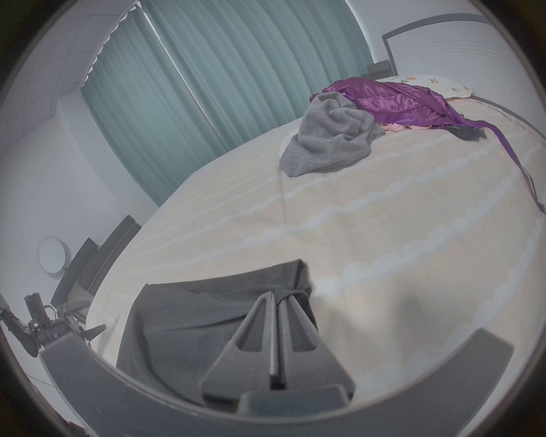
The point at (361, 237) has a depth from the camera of 12.5 cm.
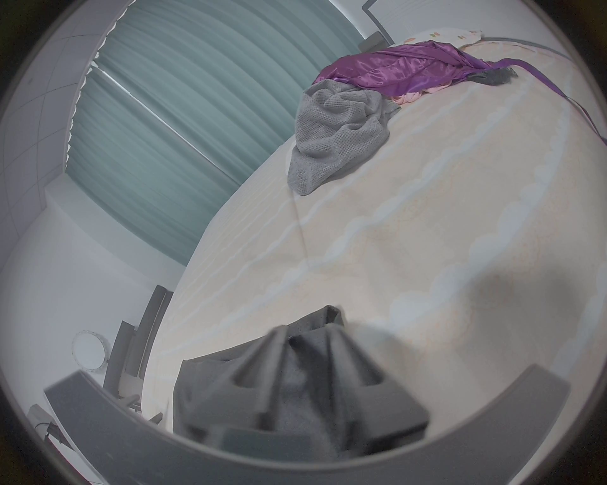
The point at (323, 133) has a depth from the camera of 20.8 cm.
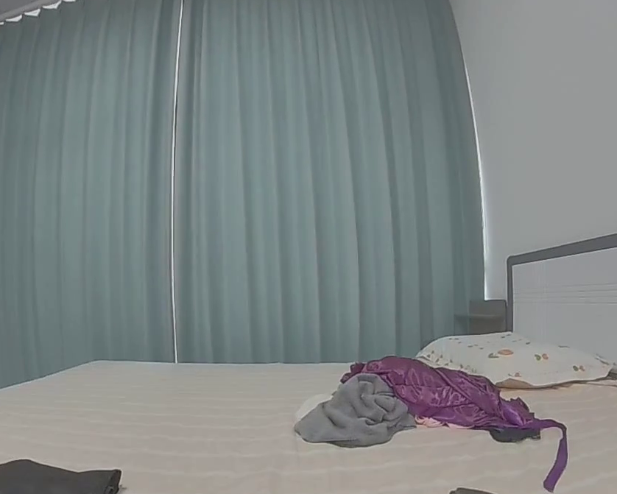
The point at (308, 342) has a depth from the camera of 193.0 cm.
